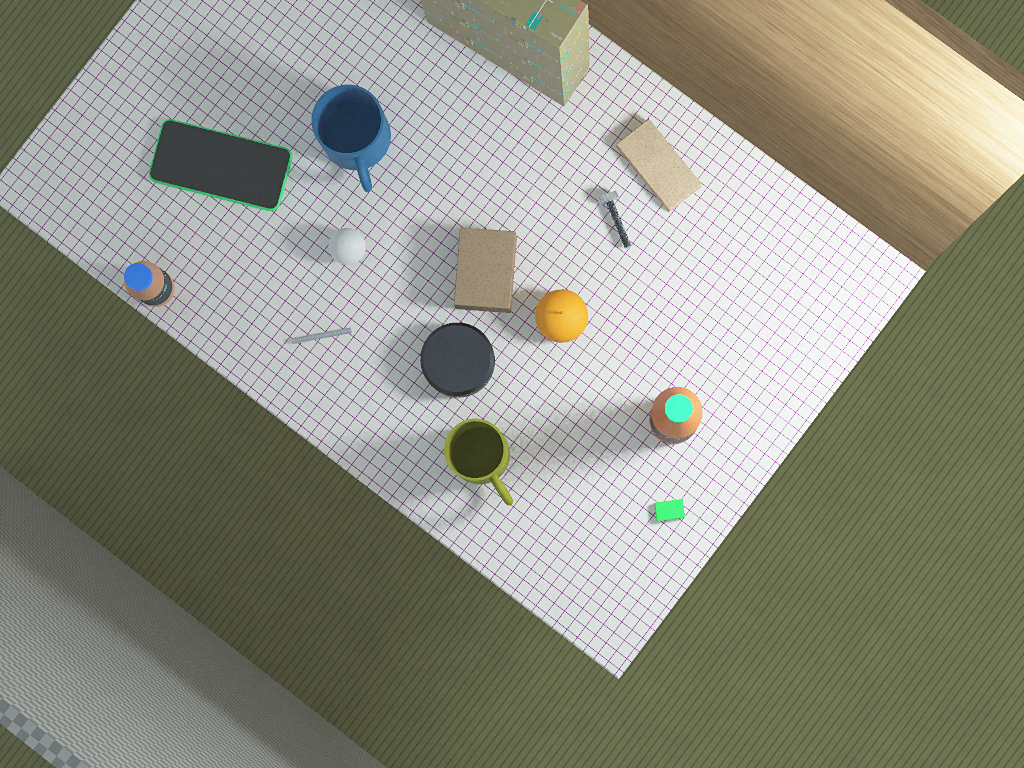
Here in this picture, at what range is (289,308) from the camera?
102.34 inches

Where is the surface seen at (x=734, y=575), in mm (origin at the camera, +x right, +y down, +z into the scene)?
(343, 295, 3428)

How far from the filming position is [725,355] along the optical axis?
2.574 meters

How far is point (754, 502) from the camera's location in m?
3.436

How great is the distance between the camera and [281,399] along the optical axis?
259.0 cm

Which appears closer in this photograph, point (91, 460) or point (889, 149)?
point (889, 149)

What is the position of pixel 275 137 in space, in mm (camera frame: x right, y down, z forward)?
(-278, -290, 2618)

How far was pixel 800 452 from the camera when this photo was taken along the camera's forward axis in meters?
3.440

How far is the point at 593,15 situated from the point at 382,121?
54.2 cm

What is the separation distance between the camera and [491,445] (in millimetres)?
2572

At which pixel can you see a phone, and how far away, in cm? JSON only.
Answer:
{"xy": [220, 165], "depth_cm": 260.9}

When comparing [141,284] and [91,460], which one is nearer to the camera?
[141,284]

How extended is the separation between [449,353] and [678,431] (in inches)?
11.57

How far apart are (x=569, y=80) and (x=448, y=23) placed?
0.517 feet

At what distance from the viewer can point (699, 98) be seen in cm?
297.3

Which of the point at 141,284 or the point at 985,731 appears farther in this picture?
the point at 985,731

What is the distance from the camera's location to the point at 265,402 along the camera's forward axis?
2591 millimetres

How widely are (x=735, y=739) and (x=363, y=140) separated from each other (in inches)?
49.64
